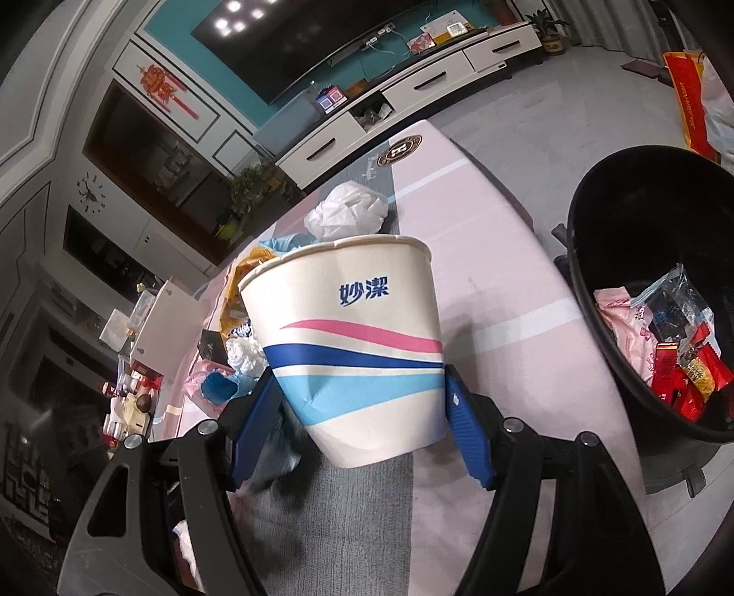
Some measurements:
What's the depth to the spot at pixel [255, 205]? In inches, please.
76.8 inches.
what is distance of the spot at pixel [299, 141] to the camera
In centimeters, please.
159.3 centimeters.
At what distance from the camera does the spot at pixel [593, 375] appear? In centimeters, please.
10.3 centimeters.
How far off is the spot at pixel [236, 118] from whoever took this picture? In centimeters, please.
163.9 centimeters.
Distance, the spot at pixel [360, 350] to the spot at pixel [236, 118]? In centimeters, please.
225.4 centimeters.
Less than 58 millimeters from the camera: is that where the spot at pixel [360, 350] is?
No.
